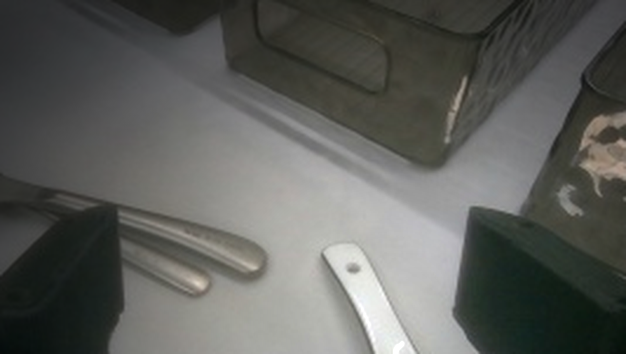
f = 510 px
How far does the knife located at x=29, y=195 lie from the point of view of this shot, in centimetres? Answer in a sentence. The distance from the camera to the knife located at x=29, y=195 is 23.0 centimeters.
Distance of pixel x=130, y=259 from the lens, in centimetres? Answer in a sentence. Seen from the camera, pixel x=130, y=259 lies at a depth of 22.3 centimeters.
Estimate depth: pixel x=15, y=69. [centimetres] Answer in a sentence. From the lens, pixel x=15, y=69 is about 32.3 centimeters away.
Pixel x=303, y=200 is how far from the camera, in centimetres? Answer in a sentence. Measured from the camera, pixel x=303, y=200 is 25.2 centimeters away.
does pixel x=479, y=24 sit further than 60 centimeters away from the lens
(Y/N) N
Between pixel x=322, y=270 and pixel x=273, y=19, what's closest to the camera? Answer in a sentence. Out of pixel x=322, y=270 and pixel x=273, y=19, closest to the camera is pixel x=322, y=270.
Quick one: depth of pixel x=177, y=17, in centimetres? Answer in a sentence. In this image, the depth of pixel x=177, y=17 is roughly 34.2 centimeters.
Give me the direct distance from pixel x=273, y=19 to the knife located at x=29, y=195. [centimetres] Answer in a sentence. distance from pixel x=273, y=19 to the knife located at x=29, y=195 is roughly 15.3 centimeters
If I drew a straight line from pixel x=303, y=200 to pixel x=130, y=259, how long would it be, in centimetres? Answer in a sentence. Pixel x=303, y=200 and pixel x=130, y=259 are 8.7 centimeters apart.
